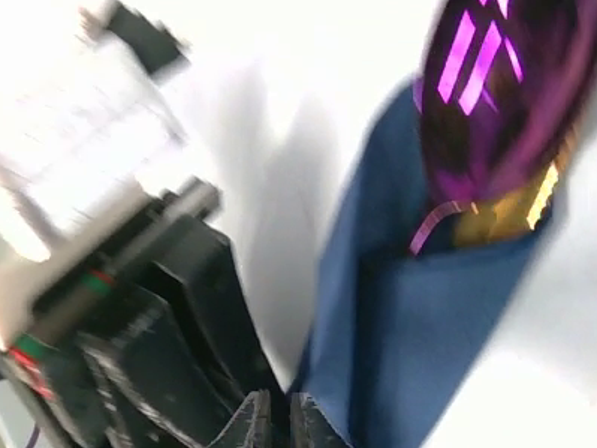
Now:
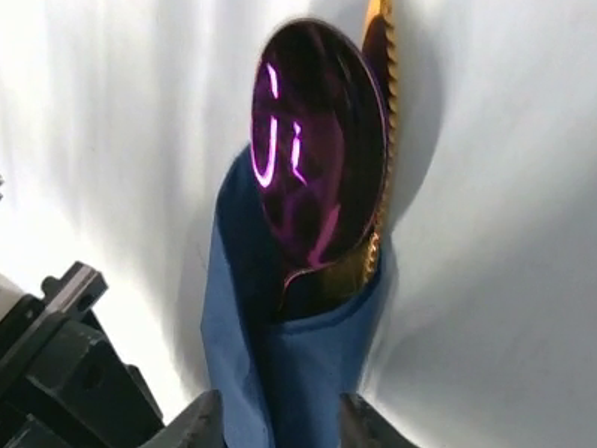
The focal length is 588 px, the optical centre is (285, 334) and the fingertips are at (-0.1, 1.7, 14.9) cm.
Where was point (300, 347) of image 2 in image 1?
[421, 290]
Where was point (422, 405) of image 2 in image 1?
[574, 355]
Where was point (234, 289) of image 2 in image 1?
[354, 230]
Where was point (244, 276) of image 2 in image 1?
[371, 216]
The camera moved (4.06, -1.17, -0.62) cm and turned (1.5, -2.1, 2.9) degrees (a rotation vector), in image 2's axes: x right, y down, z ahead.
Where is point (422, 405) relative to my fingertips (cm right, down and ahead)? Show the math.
Same point in image 1: (574, 355)
Lens distortion: small
Without the rotation = (574, 355) rotated by (-1.5, 2.1, -2.9) degrees = (603, 355)
Shift in x = 603 − 422 = 181 px
Pixels from centre = 603 − 285 = 318 px
Depth = (focal length × move right − pixels from centre × move ahead) ÷ shift = (588 × 4.06 − 318 × (-0.62)) ÷ 181 = (2387.28 − (-197.16)) ÷ 181 = 2584.44 ÷ 181 = 14.3 cm
Right of the camera = (x − centre x) × depth ÷ focal length = (422 − 285) × 14.3 ÷ 588 = 3.3 cm
Down from the camera = (y − centre y) × depth ÷ focal length = (405 − 334) × 14.3 ÷ 588 = 1.7 cm
From the fingertips = (right, down, depth) − fingertips = (3.3, 1.7, 14.3) − (-0.1, 1.7, 14.9) = (3.4, 0.0, -0.6) cm
Would the fingertips close on that exact spot? maybe
